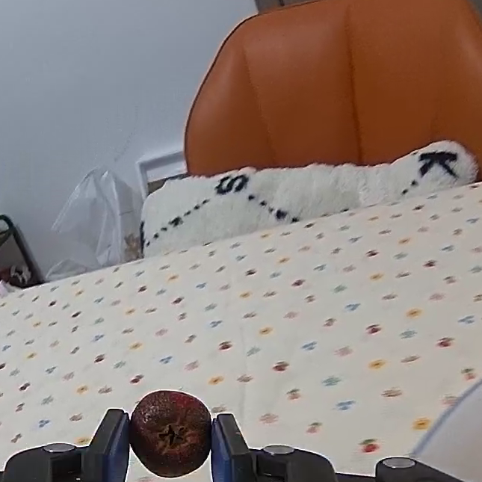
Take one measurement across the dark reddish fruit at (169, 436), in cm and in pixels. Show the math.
True size ≈ 2.1 cm
Edges: (168, 477), (171, 391)
Size in the image = √((171 - 168)² + (477 - 391)²) = 86 px
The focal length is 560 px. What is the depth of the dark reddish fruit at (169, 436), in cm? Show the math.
Depth = focal length × true size / size in the image = 560 × 2.1 / 86 = 13.7 cm
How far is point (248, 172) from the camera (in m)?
0.705
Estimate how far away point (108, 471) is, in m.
0.103
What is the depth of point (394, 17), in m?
0.601
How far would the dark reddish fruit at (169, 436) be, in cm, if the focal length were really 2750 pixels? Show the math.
Depth = focal length × true size / size in the image = 2750 × 2.1 / 86 = 67.2 cm
